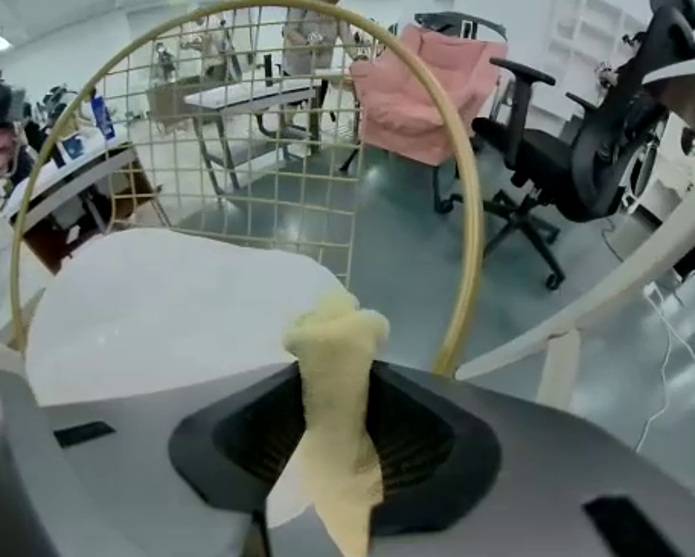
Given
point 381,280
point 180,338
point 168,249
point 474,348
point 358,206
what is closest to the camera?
point 180,338

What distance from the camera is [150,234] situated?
270 millimetres

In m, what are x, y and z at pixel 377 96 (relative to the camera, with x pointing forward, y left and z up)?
(0.852, -0.144, 0.830)

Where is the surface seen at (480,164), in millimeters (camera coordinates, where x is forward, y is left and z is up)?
(1514, -1066, 872)

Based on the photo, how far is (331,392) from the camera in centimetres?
10.4

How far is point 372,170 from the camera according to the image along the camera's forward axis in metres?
1.321

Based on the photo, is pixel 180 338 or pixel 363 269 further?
pixel 363 269

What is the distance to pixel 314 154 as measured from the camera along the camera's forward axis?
1.430 meters

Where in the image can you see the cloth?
[336, 423]

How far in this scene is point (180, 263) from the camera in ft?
0.854

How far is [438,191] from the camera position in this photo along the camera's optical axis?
40.45 inches

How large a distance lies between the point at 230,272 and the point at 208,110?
103.6cm

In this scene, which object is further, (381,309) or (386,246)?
(386,246)

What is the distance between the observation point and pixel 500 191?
1112 millimetres

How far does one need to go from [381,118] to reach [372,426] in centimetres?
112.5

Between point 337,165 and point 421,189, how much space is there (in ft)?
1.782

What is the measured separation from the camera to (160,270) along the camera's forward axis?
0.248 meters

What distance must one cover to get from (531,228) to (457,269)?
404mm

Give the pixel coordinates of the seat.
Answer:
(157,310)
